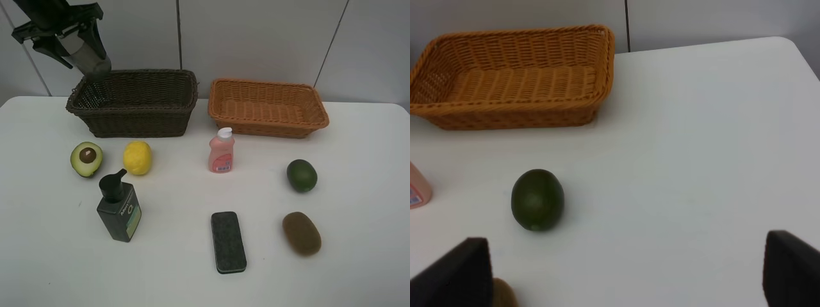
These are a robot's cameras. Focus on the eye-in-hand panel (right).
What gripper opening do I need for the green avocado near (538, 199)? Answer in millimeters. 56 millimeters
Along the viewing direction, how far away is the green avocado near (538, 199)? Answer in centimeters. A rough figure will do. 41 centimeters
